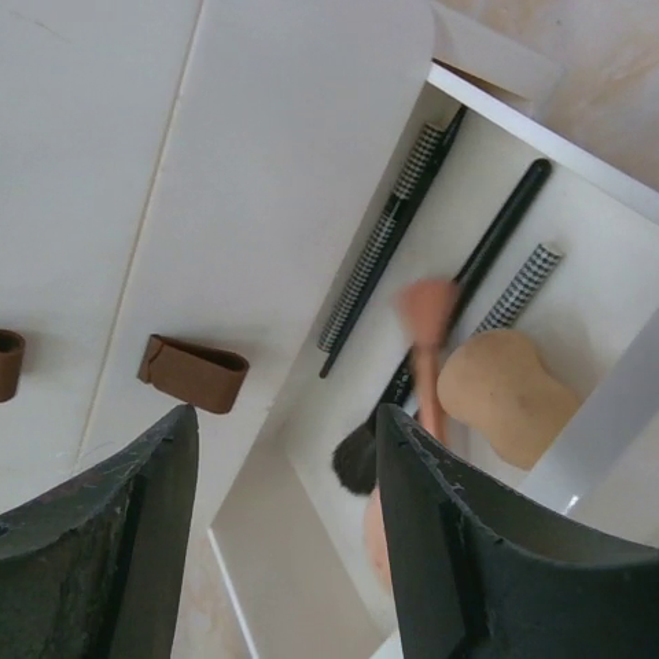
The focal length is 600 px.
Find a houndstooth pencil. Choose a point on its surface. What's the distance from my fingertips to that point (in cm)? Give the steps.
Where the fingertips would meet: pixel (288, 415), depth ≈ 14.9 cm
Houndstooth pencil: pixel (430, 136), depth ≈ 26.3 cm
Forward = object depth − fingertip depth = 26.3 − 14.9 = 11.4 cm
Right of the fingertips ≈ 6.0 cm
Down from the fingertips ≈ -10.8 cm
Distance = √(forward² + right² + down²) = √(11.4² + 6.0² + (-10.8)²) = 16.8 cm
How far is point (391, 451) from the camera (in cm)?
12.8
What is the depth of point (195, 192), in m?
0.176
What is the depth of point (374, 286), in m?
0.301
